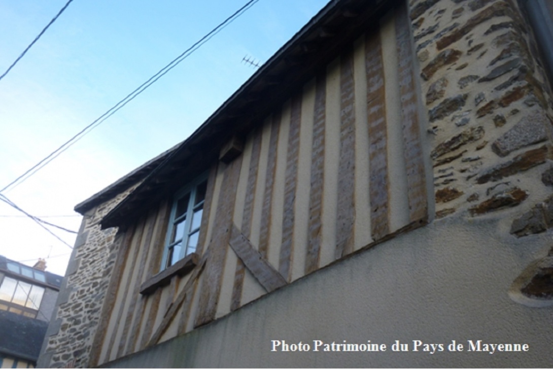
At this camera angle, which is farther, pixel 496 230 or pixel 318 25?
pixel 318 25

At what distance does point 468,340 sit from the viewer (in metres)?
2.11

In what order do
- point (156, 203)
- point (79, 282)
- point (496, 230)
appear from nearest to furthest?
1. point (496, 230)
2. point (156, 203)
3. point (79, 282)

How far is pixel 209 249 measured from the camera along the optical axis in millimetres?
4570

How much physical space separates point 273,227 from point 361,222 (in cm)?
100

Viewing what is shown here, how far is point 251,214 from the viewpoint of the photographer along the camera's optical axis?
14.0ft

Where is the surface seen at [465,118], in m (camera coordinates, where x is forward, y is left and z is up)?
(2.62, -1.01, 0.35)

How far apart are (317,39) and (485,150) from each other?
2.11 metres

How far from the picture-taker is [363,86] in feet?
12.1

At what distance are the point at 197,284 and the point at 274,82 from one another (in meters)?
2.01

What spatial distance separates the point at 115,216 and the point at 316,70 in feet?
11.5

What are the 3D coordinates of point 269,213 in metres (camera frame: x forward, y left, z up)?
(4.04, 0.06, -0.24)

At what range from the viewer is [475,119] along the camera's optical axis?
8.43 ft

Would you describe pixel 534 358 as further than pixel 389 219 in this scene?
No

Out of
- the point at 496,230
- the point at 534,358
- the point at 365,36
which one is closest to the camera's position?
the point at 534,358

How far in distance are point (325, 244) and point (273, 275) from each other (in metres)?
0.54

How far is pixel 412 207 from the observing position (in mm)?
2809

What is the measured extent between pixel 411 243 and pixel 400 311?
357 millimetres

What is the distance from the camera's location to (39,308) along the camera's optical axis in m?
16.4

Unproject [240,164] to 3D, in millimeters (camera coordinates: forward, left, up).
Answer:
(4887, 356, 202)

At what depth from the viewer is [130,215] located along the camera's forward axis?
21.2ft

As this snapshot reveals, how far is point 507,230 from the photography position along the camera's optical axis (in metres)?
2.19

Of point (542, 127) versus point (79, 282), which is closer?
point (542, 127)
